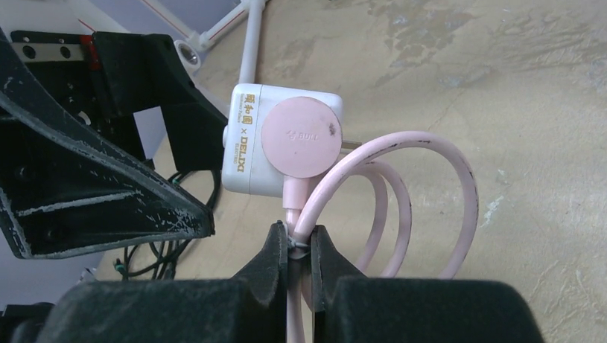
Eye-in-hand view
From where the picture was taken, point (596, 140) is about 21.1 cm away.
Relative to the camera, point (511, 255) sits at a depth of 21.3 cm.
Between point (482, 327) and point (571, 126), the one that lies farther from the camera is point (571, 126).
From the lens, point (360, 251) is about 28.6 cm away.
The distance separating point (36, 211) and point (360, 251) is roughly 22.8 cm.
